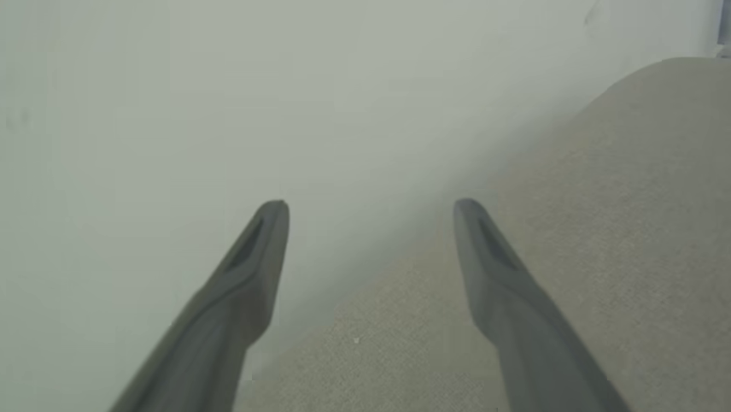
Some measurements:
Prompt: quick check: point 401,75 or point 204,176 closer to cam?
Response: point 204,176

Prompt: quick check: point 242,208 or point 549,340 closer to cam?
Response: point 549,340

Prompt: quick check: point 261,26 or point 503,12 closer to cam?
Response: point 261,26

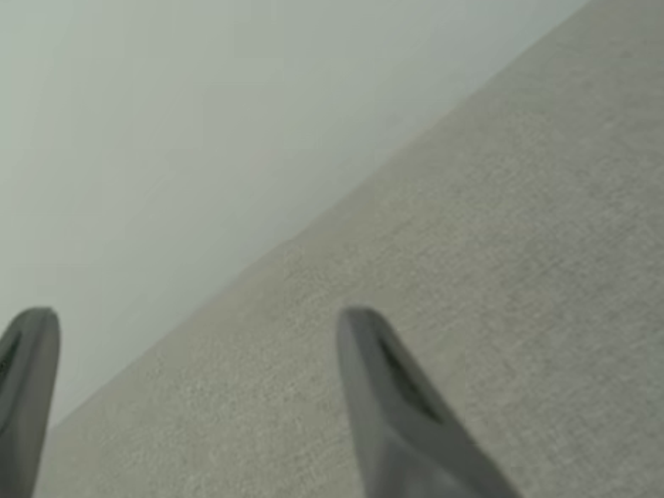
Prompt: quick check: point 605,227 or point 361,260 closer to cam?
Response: point 605,227

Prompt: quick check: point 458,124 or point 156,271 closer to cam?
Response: point 458,124

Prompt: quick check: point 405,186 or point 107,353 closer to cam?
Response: point 405,186

